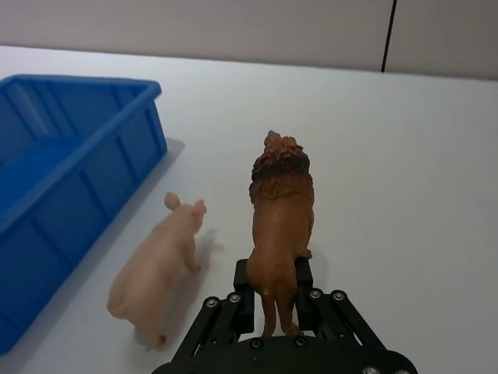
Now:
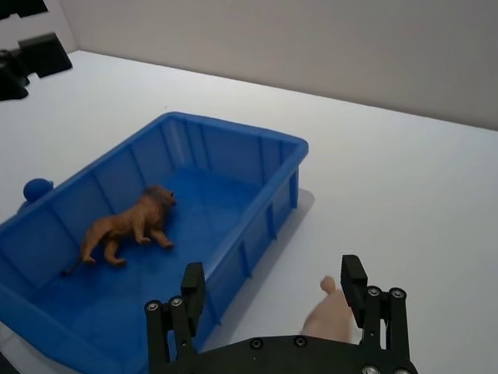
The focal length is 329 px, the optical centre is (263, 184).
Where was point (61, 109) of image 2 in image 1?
out of view
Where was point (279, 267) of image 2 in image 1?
[144, 208]
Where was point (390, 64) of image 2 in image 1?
[253, 18]
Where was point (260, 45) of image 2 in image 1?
[128, 15]
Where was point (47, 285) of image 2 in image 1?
out of view
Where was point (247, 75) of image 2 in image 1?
[123, 49]
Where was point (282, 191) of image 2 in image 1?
[138, 133]
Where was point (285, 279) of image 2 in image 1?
[150, 216]
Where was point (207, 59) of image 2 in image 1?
[78, 37]
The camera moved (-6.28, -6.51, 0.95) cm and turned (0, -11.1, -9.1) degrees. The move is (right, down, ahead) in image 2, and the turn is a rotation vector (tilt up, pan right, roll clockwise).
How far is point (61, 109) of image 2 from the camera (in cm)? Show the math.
In image 1: out of view, so can't triangulate
Estimated depth ~ 57.1 cm
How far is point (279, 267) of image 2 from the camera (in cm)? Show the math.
In image 1: (144, 208)
Lens distortion: small
Corrected for the turn = (144, 208) rotated by (0, 11.1, 9.1) degrees = (210, 194)
Disparity in y = 194 - 267 = -73 px
Pixels from centre = 194 - 184 = 10 px
Depth = (focal length * move down - pixels from centre * move ahead) / disparity = (329 * (-6.51) - 10 * 0.95) / (-73) = (-2141.79 - 9.5) / (-73) = -2151.29 / (-73) = 29.5 cm
